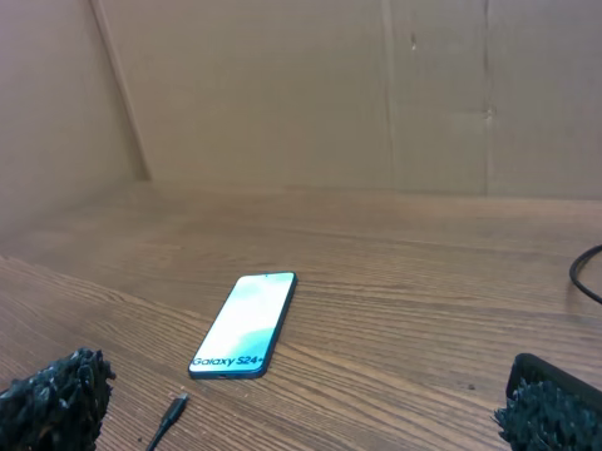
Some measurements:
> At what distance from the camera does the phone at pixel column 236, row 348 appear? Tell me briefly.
The camera is separated from the phone at pixel column 236, row 348 by 38.4 centimetres.
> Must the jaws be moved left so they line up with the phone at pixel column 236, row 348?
Yes.
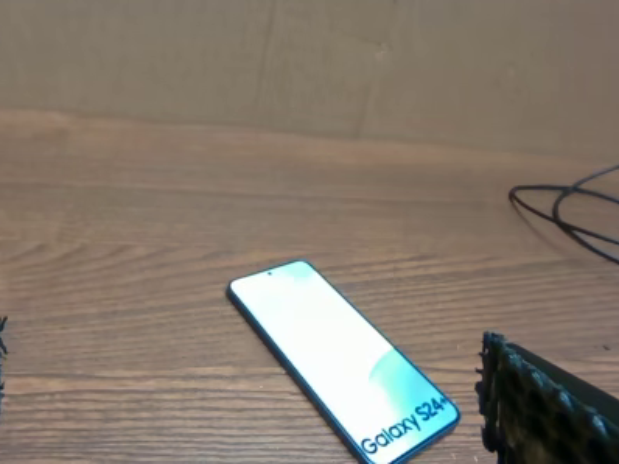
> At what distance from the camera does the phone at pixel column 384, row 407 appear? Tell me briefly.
The camera is separated from the phone at pixel column 384, row 407 by 29.4 centimetres.
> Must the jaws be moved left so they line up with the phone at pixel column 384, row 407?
No.
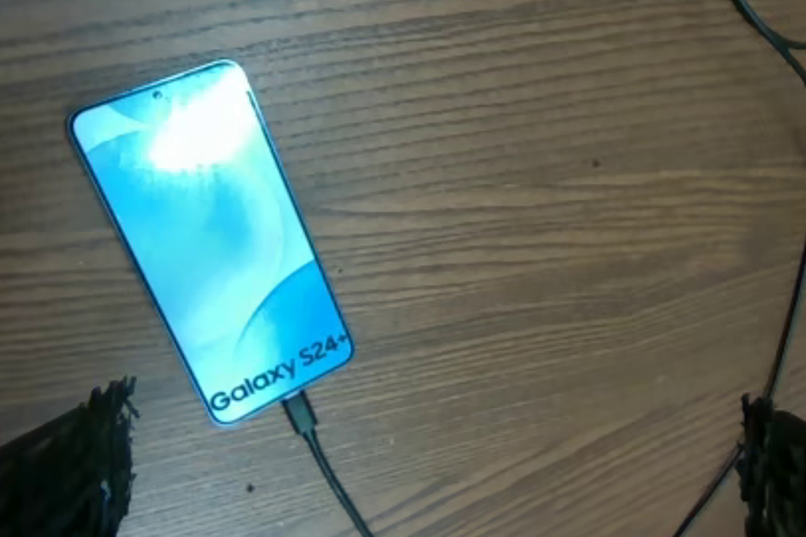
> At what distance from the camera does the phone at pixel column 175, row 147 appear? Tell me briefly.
The camera is separated from the phone at pixel column 175, row 147 by 27.9 centimetres.
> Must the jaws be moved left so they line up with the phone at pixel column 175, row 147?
Yes.
